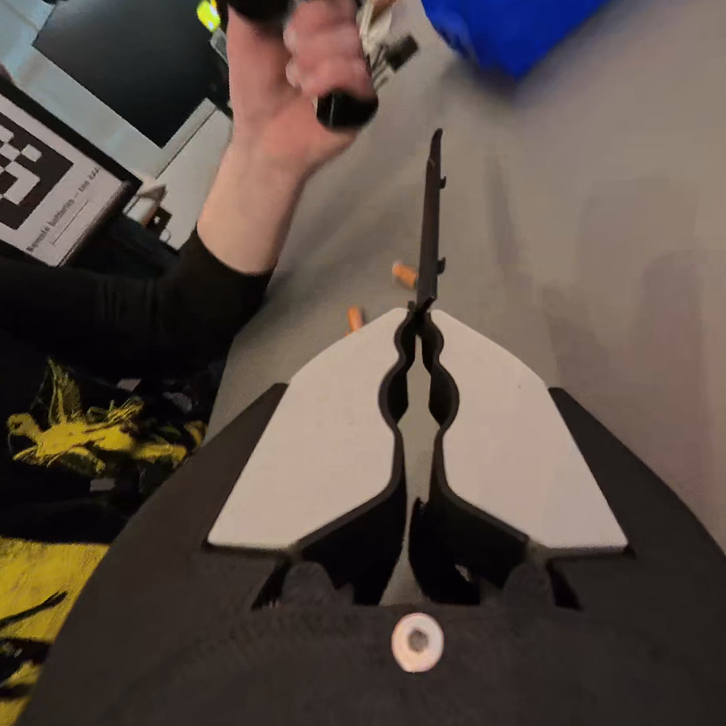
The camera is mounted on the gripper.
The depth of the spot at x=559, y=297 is 7.7 inches.
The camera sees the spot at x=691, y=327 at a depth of 5.7 inches.
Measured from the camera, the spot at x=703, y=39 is 8.3 inches away.
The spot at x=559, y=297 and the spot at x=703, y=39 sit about 7.2 inches from each other.
